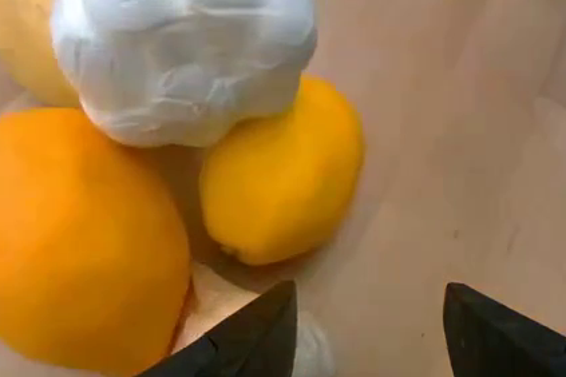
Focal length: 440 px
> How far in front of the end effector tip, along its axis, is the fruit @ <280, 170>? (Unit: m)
~0.024 m.
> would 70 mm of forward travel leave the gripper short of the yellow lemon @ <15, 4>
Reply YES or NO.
NO.
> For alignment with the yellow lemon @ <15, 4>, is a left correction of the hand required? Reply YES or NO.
YES.
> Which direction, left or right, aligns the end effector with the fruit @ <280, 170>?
Left.
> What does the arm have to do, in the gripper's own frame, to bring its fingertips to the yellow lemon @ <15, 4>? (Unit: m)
Left by 0.093 m / up by 0.073 m / forward by 0.034 m.
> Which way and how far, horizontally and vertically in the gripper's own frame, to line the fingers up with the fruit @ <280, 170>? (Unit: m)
Left by 0.021 m / up by 0.029 m.
